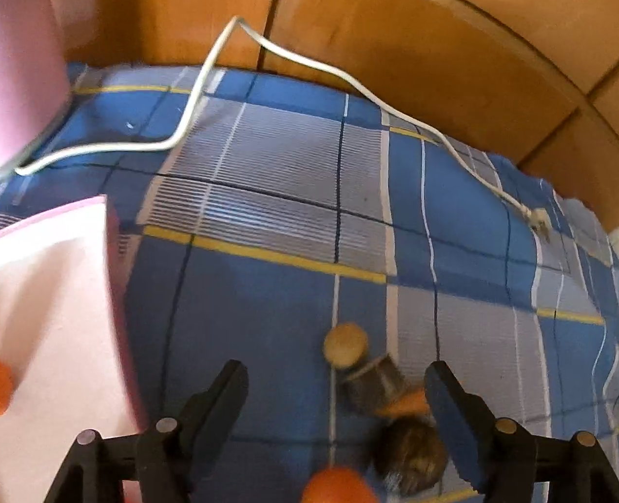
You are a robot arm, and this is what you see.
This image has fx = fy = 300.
Question: How much greater is the camera distance to the point at (208, 127) than to the dark brown fruit @ (409, 456)? Tell me briefly.
Answer: 3.9 in more distance.

Question: what is distance of the carrot @ (402, 404) to the camera
Tell me briefly.
Answer: The depth is 5.8 in.

Question: distance camera the tan round fruit @ (346, 344)
Tell me briefly.
Answer: Looks like 5.9 in.

Question: Based on this photo, what's the distance between the tan round fruit @ (346, 344) and the dark brown fruit @ (409, 456)? Tell me briefly.
Answer: Close to 2.8 in.

Question: In three-dimensional space, how far apart are the point at (209, 375) and the carrot @ (402, 404)? Tell me briefly.
Answer: Roughly 4.2 in in a straight line.

Question: How far is the point at (220, 494) away from the point at (465, 247)? Tell me briefly.
Answer: Close to 10.0 in.

Question: the point at (297, 262) or the point at (465, 247) nearer to camera
Tell me briefly.
Answer: That's the point at (297, 262).

